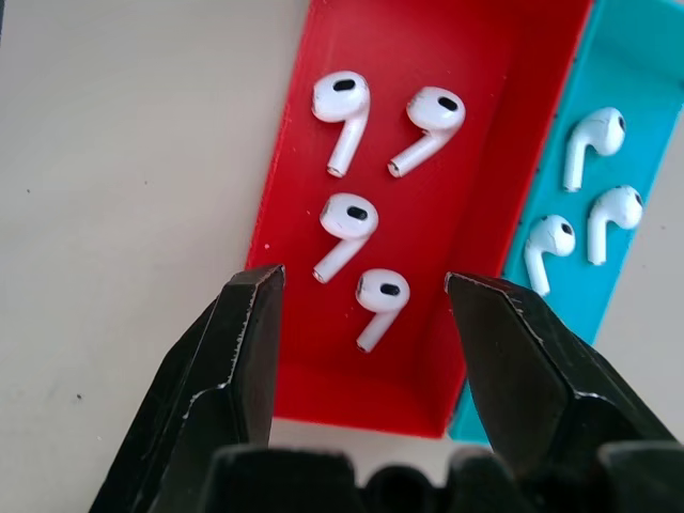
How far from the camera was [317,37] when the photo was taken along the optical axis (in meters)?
0.13

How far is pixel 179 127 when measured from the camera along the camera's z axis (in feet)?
0.43

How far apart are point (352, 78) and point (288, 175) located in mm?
36

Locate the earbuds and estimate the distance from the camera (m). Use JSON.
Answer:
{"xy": [378, 293], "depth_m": 0.143}

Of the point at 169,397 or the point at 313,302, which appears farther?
the point at 313,302

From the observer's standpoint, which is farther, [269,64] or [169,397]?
[269,64]

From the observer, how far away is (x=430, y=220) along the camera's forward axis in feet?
0.50

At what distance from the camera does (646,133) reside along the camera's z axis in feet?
0.53

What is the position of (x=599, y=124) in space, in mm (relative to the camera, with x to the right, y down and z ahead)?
(93, -47, 149)

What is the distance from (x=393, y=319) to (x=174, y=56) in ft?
0.36

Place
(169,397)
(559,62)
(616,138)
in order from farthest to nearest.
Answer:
(616,138) → (559,62) → (169,397)

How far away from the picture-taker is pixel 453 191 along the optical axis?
0.499 feet

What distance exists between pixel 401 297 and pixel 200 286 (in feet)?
0.22

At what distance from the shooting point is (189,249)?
5.47 inches

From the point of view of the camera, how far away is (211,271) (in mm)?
141

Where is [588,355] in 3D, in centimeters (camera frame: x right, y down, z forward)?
(4.0, 1.6, 6.7)

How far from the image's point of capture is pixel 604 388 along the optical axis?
62mm

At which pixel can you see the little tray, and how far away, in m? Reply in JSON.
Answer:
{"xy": [503, 86], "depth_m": 0.146}

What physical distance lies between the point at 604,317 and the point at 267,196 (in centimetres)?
14.4
